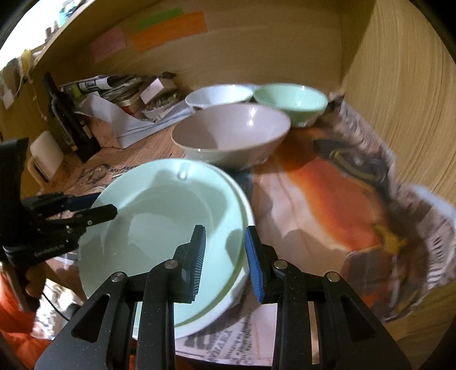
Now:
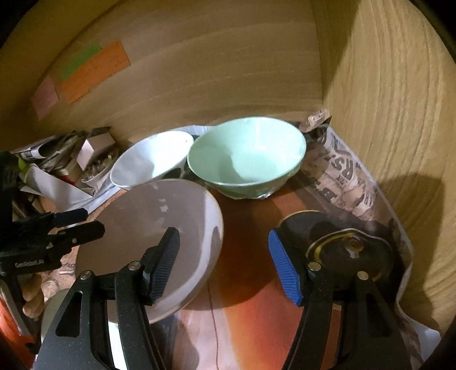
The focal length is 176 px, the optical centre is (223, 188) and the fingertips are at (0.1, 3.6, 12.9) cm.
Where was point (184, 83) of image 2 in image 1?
[246, 53]
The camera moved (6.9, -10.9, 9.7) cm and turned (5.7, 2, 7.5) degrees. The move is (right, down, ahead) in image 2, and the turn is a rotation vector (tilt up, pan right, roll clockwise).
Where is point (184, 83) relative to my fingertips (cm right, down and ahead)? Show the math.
Match in image 1: (246, 53)
Lens distortion: too large to triangulate
Depth by eye ≈ 25.2 cm
Right of the camera ≈ -6.5 cm
Down from the camera ≈ -17.7 cm
From the fingertips = (right, down, depth) - fingertips = (-6.5, -17.7, 25.2) - (0.1, 3.6, 12.9) = (-6.6, -21.3, 12.3) cm
Would the fingertips close on that exact spot? no
